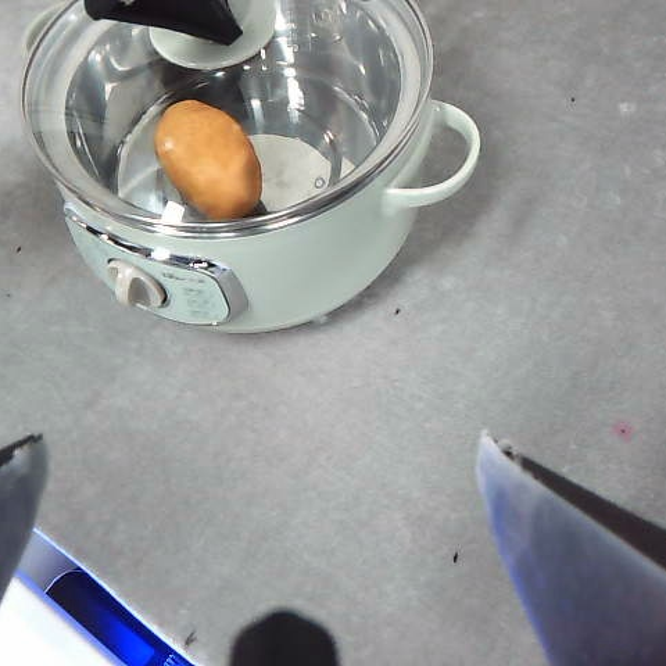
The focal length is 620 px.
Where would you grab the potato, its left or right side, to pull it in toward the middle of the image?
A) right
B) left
A) right
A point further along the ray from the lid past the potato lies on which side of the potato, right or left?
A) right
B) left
B) left
